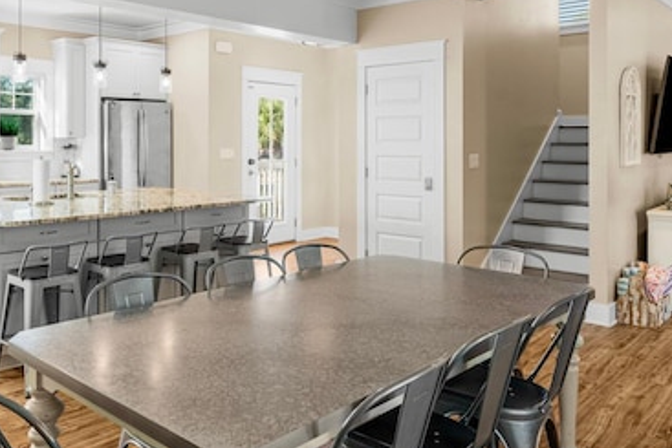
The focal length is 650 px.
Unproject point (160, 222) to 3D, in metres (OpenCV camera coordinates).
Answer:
(-1.24, -0.01, 4.48)

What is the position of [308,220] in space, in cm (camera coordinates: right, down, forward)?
(-38, -6, 851)

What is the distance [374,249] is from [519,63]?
2292 millimetres

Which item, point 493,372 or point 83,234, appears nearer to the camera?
point 493,372

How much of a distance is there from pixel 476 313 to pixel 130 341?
1208 mm

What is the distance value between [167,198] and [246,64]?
10.0 ft

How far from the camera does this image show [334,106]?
28.6ft

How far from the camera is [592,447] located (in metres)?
3.23

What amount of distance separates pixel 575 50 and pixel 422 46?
3261 mm

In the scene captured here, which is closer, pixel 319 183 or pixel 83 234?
pixel 83 234

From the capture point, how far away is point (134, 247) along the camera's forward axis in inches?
158

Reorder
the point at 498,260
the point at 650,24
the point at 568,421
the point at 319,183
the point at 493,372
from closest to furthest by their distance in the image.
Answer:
the point at 493,372 < the point at 568,421 < the point at 498,260 < the point at 650,24 < the point at 319,183

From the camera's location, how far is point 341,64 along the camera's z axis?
6.19 m

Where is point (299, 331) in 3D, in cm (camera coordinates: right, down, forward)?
(-12, 34, 211)

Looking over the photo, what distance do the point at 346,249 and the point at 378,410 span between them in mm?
4803

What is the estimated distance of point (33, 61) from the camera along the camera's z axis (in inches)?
261

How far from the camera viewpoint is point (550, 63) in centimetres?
713

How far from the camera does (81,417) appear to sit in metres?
3.16

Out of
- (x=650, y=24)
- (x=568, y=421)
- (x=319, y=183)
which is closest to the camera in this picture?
(x=568, y=421)

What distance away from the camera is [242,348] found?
1.93 metres

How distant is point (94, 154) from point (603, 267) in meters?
5.11

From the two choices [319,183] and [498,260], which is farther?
[319,183]

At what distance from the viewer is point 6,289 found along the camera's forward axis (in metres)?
3.53
